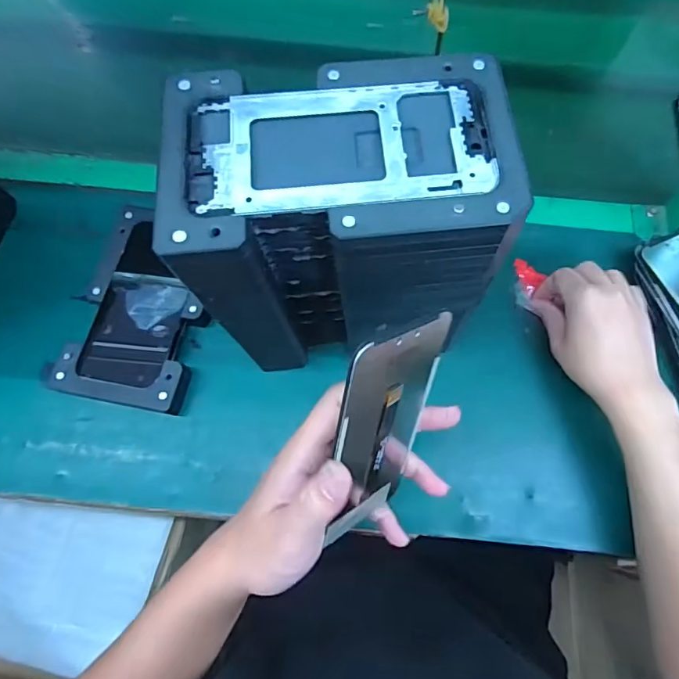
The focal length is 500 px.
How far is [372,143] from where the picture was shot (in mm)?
263

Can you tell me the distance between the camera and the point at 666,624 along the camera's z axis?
1.175 ft

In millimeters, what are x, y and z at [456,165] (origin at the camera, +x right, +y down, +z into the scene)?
(62, -92, 252)

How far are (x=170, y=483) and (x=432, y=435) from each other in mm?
230

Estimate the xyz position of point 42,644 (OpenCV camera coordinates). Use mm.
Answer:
(-375, 386, 711)

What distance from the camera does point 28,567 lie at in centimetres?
72.3

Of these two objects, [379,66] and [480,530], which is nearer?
[379,66]

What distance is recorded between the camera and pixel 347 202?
0.820 feet

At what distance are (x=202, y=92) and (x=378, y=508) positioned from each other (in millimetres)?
281

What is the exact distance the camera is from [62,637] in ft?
2.33

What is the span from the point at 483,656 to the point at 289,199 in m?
0.29

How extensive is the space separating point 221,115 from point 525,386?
0.34m

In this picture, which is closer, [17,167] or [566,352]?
[566,352]

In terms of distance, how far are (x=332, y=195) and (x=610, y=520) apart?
35.7cm

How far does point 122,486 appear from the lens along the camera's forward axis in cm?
46.0

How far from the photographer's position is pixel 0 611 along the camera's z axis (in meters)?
0.72

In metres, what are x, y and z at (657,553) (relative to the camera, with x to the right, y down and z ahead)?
(0.240, 0.161, 0.368)

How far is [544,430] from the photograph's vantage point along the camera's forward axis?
1.439ft

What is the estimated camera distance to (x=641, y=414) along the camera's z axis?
14.90 inches

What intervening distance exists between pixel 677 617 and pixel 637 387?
0.16 meters

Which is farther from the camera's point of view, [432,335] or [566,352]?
[566,352]

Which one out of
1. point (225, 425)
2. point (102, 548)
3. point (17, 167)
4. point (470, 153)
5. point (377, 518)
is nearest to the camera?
point (470, 153)

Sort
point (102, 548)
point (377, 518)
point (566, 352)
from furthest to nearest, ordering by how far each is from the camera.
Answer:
point (102, 548), point (566, 352), point (377, 518)
